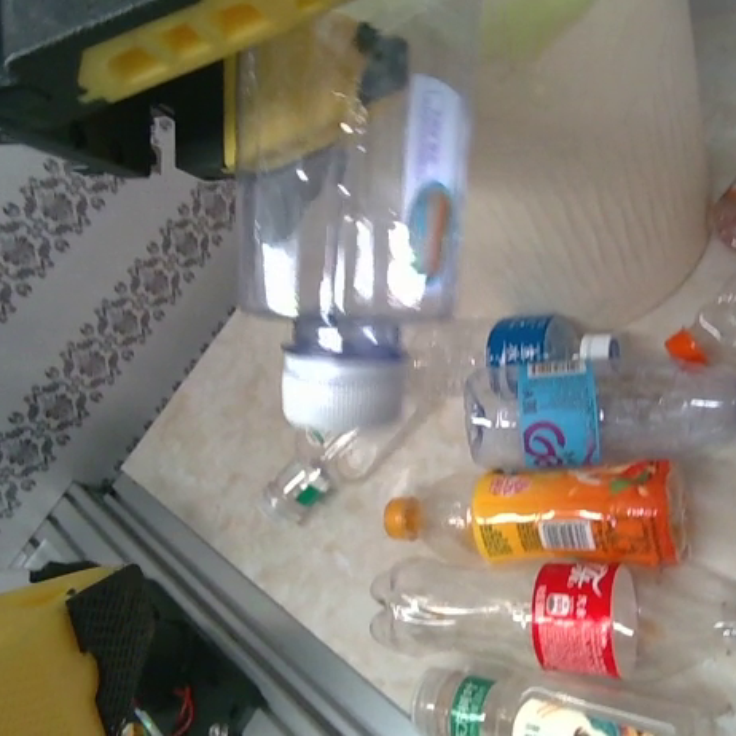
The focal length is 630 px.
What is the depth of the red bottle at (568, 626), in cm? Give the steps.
True size ≈ 5.8 cm
Opposite edges: (567, 672), (571, 562)
Apparent size = √((571 − 567)² + (672 − 562)²) = 110 px
Distance = focal length × true size / apparent size = 630 × 5.8 / 110 = 33.2 cm
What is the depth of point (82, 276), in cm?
68.8
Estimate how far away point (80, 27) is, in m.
0.108
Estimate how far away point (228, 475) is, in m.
0.618
